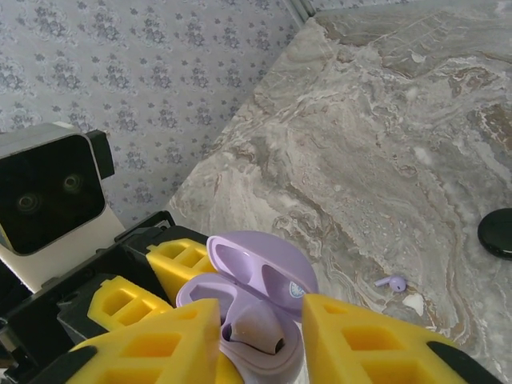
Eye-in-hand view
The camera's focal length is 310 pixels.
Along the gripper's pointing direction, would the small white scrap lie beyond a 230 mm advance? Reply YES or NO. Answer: NO
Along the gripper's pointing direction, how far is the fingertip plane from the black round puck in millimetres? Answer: Roughly 169 mm
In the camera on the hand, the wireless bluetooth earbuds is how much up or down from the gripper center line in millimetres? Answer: 7 mm down
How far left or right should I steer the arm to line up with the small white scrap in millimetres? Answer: 159 mm to the right
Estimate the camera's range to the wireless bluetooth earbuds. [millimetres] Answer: Roughly 97 mm
